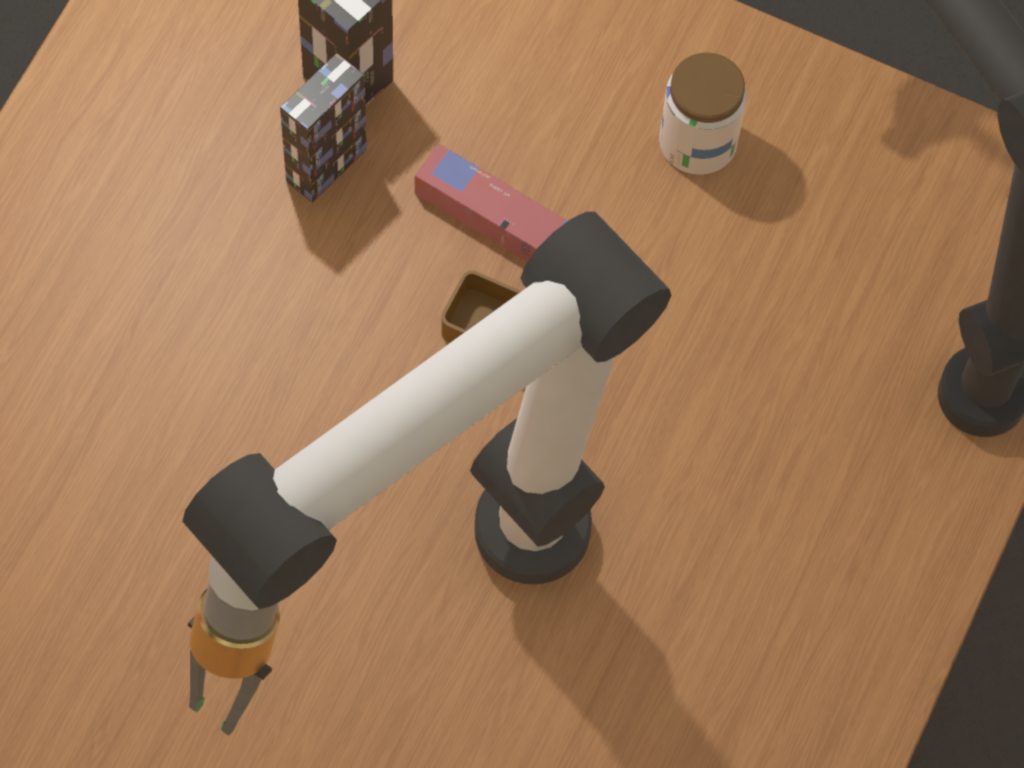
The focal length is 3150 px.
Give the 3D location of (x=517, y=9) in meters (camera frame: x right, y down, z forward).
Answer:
(0.006, -0.408, 3.434)

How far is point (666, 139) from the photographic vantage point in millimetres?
3329

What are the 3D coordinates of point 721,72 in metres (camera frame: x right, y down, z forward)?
(0.217, -0.322, 3.264)

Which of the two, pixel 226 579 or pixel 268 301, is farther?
pixel 268 301

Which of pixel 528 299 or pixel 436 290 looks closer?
pixel 528 299

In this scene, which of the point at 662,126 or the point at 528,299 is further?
the point at 662,126

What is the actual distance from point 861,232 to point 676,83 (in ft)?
0.862

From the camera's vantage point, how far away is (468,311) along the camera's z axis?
3.285 meters

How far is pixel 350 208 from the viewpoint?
3.332 meters

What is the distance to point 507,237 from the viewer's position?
129.59 inches

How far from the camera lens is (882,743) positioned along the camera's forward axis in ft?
10.219

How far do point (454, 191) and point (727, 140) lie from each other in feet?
0.953

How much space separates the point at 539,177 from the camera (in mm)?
3353

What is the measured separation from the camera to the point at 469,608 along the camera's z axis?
3.159 metres

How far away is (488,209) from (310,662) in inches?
20.30

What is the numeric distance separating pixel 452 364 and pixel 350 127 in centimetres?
65.6

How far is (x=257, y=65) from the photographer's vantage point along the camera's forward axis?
11.147 feet
